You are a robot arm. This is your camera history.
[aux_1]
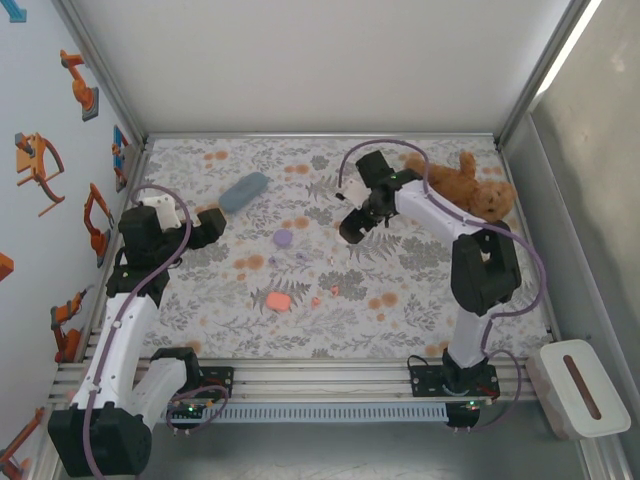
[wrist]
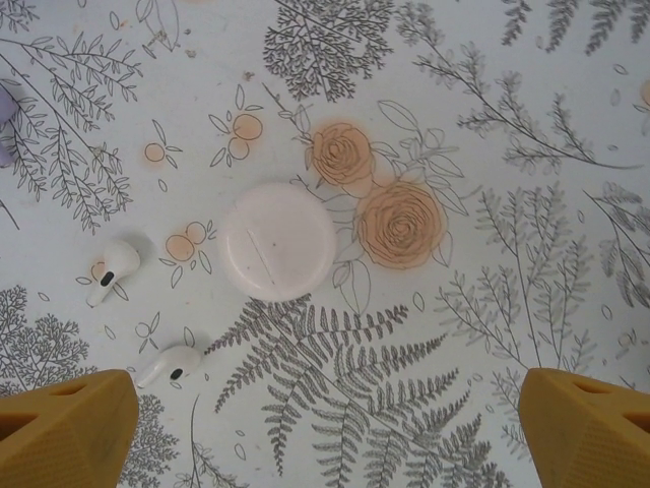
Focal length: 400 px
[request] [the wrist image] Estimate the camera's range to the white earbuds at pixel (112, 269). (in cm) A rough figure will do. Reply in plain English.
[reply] Looking through the camera, the white earbuds at pixel (112, 269) is about 17cm away.
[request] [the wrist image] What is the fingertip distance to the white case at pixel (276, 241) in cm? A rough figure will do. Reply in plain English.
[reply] The distance from the fingertips to the white case at pixel (276, 241) is 9cm.
